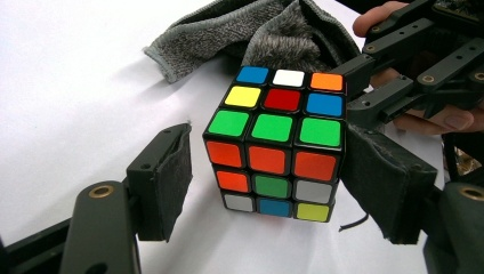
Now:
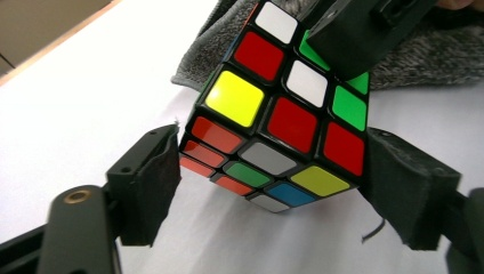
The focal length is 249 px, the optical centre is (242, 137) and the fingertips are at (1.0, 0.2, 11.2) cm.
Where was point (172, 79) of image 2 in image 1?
[146, 50]
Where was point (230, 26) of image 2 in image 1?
[217, 29]
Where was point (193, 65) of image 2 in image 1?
[168, 45]
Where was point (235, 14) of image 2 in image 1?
[226, 22]
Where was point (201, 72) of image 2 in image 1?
[172, 55]
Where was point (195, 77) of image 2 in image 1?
[167, 57]
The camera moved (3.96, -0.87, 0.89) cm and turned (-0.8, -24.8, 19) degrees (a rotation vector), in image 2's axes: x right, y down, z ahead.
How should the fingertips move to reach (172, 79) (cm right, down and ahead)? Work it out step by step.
Match in image 1: (146, 50)
Lens distortion: small
Corrected for the turn = (146, 50) rotated by (0.8, 24.8, -19) degrees = (235, 70)
Parallax in x = 235 - 172 = 63 px
Pixels from centre = 235 - 242 = -7 px
Depth = (focal length · move right - pixels from centre · move ahead) / parallax = (249 · 3.96 - (-7) · 0.89) / 63 = (986.04 - (-6.23)) / 63 = 992.27 / 63 = 15.8 cm
Right of the camera = (x - centre x) · depth / focal length = (172 - 242) · 15.8 / 249 = -4.4 cm
Down from the camera = (y - centre y) · depth / focal length = (79 - 137) · 15.8 / 249 = -3.7 cm
From the fingertips = (right, down, depth) - fingertips = (-4.4, -3.7, 15.8) - (1.0, 0.2, 11.2) = (-5.4, -3.9, 4.6) cm
Would the fingertips close on that exact spot? no
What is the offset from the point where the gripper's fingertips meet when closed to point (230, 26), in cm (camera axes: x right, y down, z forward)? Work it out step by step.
Match in image 1: (217, 29)
Lens distortion: small
Corrected for the turn = (217, 29) rotated by (0.8, 24.8, -19) degrees = (289, 19)
Parallax in x = 289 - 230 = 59 px
Pixels from centre = 289 - 242 = 47 px
Depth = (focal length · move right - pixels from centre · move ahead) / parallax = (249 · 3.96 - 47 · 0.89) / 59 = (986.04 - 41.83) / 59 = 944.21 / 59 = 16.0 cm
Right of the camera = (x - centre x) · depth / focal length = (230 - 242) · 16.0 / 249 = -0.8 cm
Down from the camera = (y - centre y) · depth / focal length = (26 - 137) · 16.0 / 249 = -7.1 cm
From the fingertips = (right, down, depth) - fingertips = (-0.8, -7.1, 16.0) - (1.0, 0.2, 11.2) = (-1.8, -7.3, 4.8) cm
Would the fingertips close on that exact spot? no
